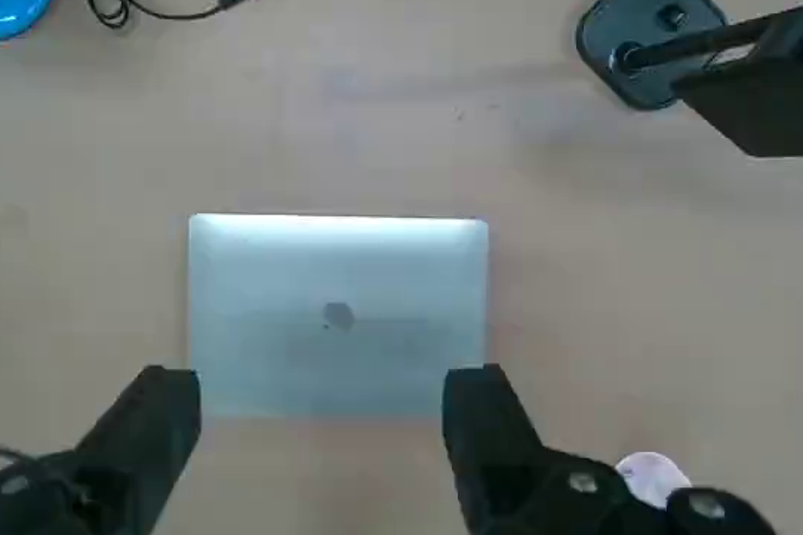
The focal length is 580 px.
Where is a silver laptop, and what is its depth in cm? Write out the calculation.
Position in the image: (325, 316)
Edge pixels: (190, 314), (485, 314)
Size in pixels = 485 - 190 = 295 px
Physical size ~ 30.4 cm
Depth = focal length * physical size / size in pixels = 580 * 30.4 / 295 = 59.8 cm
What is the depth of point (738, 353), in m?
0.61
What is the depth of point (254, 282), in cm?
58.7
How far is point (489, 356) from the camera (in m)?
0.60
